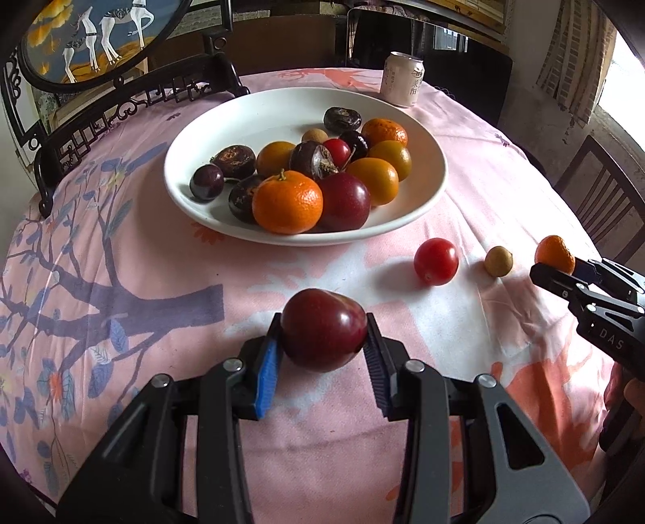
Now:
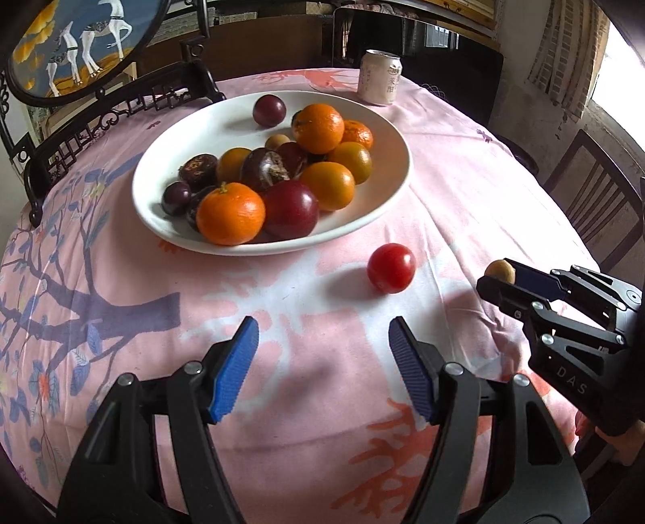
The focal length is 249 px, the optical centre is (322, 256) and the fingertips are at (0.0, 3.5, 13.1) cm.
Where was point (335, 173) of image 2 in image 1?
[382, 169]
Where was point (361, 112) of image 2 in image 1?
[393, 112]
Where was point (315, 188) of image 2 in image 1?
[365, 182]
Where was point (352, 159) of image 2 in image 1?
[395, 156]
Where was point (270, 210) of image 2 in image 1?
[326, 201]
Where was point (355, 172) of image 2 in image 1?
[398, 169]
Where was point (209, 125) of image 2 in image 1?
[238, 117]
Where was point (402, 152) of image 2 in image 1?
[436, 153]
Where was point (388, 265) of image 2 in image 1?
[436, 258]
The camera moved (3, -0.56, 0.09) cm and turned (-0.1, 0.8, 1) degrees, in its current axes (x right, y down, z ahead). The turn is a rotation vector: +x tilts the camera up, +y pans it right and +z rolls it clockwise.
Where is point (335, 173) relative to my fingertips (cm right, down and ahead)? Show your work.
In image 1: (382, 169)
Lens distortion: too large to triangulate
Depth by eye ≈ 16.3 cm
Right of the camera ≈ 0.9 cm
Down from the camera ≈ -5.6 cm
From the fingertips = (right, down, depth) - fingertips = (0.9, -5.6, 16.3) - (0.0, 3.5, 13.1) = (0.9, -9.1, 3.2) cm
Would the fingertips close on that exact spot? no
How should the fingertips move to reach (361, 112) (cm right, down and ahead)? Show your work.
In image 1: (393, 112)
Lens distortion: too large to triangulate
Depth by eye ≈ 24.9 cm
Right of the camera ≈ 4.5 cm
Down from the camera ≈ -16.5 cm
From the fingertips = (right, down, depth) - fingertips = (4.5, -16.5, 24.9) - (0.0, 3.5, 13.1) = (4.5, -20.0, 11.8) cm
Would the fingertips close on that exact spot? no
